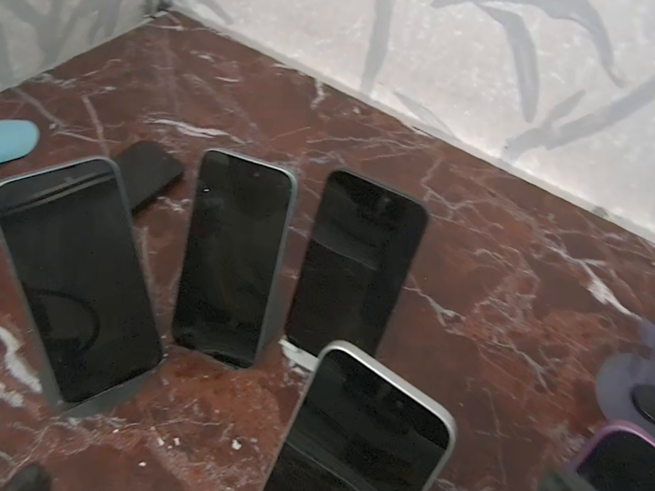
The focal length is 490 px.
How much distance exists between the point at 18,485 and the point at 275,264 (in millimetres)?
255

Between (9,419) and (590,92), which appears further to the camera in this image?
(590,92)

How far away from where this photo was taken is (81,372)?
31.2cm

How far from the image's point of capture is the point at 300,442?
266mm

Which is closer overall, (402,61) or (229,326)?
(229,326)

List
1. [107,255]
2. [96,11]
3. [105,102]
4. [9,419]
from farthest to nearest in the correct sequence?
[96,11]
[105,102]
[9,419]
[107,255]

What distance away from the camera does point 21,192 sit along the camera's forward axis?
257 mm

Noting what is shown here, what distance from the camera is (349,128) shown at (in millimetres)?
597

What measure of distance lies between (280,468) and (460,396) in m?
0.184

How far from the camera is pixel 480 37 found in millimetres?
557

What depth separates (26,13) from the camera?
2.002 ft

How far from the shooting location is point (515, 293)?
0.476 metres

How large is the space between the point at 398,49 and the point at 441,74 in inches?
2.48

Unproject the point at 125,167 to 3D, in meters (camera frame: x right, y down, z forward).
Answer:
(-0.215, -0.078, 0.494)

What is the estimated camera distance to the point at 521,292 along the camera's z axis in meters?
0.477

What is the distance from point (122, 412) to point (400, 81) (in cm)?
49.3

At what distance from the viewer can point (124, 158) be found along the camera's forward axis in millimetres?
502

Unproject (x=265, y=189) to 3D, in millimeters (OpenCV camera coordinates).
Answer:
(-43, -36, 324)

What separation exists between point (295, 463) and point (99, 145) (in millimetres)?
405

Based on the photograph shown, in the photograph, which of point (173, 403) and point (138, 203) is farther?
point (138, 203)

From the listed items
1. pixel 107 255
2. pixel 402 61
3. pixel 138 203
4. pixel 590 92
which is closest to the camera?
pixel 107 255

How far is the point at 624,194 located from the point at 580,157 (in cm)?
6.0

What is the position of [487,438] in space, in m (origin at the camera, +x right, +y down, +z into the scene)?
(0.117, 0.133, 0.386)
